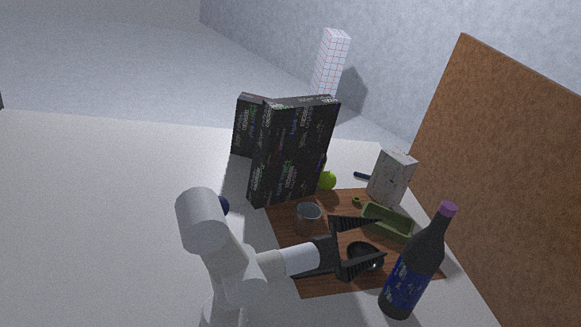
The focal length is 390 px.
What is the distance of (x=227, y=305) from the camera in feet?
2.222

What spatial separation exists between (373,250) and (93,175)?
78.7 centimetres

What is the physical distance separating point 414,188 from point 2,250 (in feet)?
4.465

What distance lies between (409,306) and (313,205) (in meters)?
0.331

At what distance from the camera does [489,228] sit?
1.177 metres

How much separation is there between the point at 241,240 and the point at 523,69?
0.901m

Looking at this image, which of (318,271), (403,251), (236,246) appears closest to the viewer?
(236,246)

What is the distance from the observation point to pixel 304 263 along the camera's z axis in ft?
2.249

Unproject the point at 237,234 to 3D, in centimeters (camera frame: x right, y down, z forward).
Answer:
(-13.6, 18.1, 97.8)

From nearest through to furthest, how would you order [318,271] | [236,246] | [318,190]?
[236,246], [318,271], [318,190]

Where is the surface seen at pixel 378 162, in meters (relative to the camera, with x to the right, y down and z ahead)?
(0.266, -0.004, 1.187)

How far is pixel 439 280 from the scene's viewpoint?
993 millimetres

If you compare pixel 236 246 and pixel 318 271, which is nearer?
pixel 236 246

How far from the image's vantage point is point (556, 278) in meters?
0.961

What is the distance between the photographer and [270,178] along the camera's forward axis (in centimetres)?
103.1

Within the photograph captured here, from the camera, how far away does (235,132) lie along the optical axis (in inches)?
48.77

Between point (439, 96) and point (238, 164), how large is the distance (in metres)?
0.794

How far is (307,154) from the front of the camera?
106.1 cm

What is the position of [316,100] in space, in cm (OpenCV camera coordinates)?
(6.6, -16.2, 100.0)

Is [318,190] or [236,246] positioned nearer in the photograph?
[236,246]

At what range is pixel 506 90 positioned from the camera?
1.158 meters

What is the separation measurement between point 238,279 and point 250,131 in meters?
0.684
